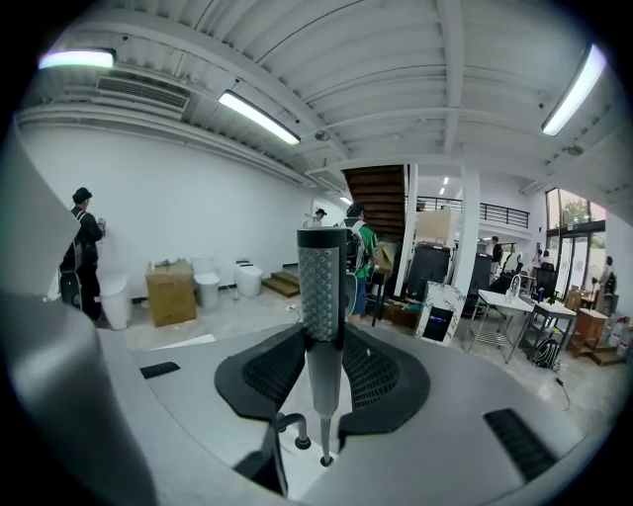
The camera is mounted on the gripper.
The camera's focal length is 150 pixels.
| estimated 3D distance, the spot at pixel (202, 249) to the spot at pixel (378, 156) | 3.50 meters |
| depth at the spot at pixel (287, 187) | 3.64 meters |
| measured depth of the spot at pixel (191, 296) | 1.51 meters |
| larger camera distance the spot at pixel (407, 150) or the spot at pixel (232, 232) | The spot at pixel (232, 232) |
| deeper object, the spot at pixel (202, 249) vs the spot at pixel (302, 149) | The spot at pixel (302, 149) |
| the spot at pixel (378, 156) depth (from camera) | 2.25 meters |
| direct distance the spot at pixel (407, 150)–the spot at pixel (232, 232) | 3.52 meters |
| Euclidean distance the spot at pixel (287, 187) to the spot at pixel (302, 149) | 1.17 meters |
